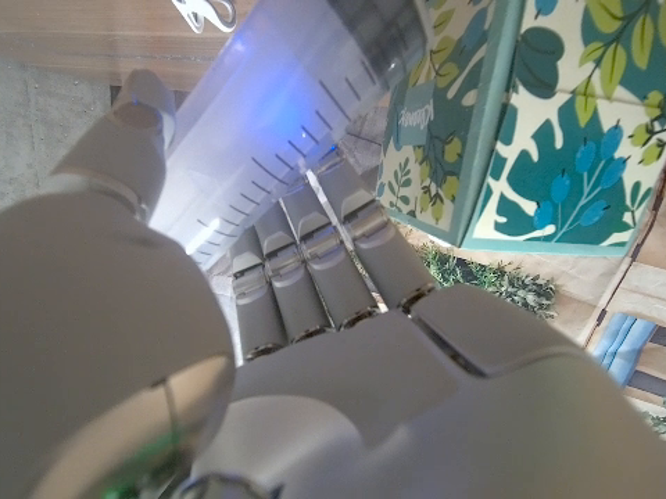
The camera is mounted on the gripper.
How far is point 634,28 away from the tissue box at 534,125, in centimetres?
5.7
Between the tissue box at 534,125 and point 186,132, which is nearer the lens?
point 186,132
Between point 634,28 and point 311,33, which is further from where the shot was taken?
point 634,28
farther from camera: point 24,42 or point 272,89?
point 24,42
